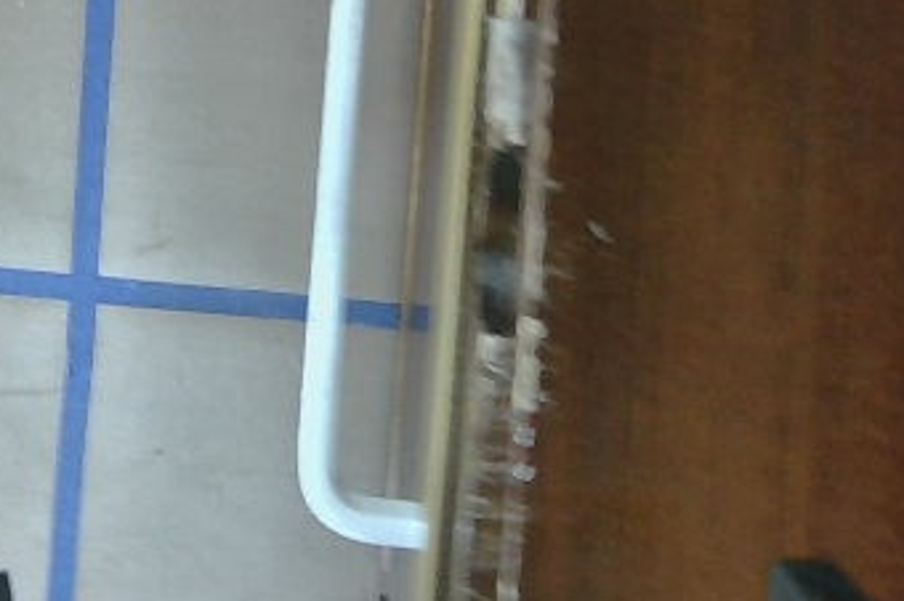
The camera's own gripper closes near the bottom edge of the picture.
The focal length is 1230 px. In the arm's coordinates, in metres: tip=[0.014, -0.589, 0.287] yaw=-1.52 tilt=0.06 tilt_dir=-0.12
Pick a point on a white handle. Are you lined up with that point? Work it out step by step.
White handle: at (376, 519)
Going straight down, the gripper lands at: (335, 351)
Error right in the picture ≈ 0.009 m
Error up in the picture ≈ -0.039 m
Picture right, in the arm's axes = (cos(yaw), sin(yaw)) = (cos(-1.52), sin(-1.52)) = (0.051, -0.999)
Picture up, in the arm's axes = (-sin(yaw), cos(yaw)) = (0.999, 0.051)
Move = error right × picture right + error up × picture up = 0.009 × (0.051, -0.999) + (-0.039) × (0.999, 0.051) = (-0.039, -0.011) m
New position = tip + move = (0.014, -0.589) + (-0.039, -0.011) = (-0.025, -0.600) m
Distance to move = √((-0.039)² + (-0.011)²) = 0.041 m
Lined up (within 0.02 m)? 0.041 ≥ 0.02, so no
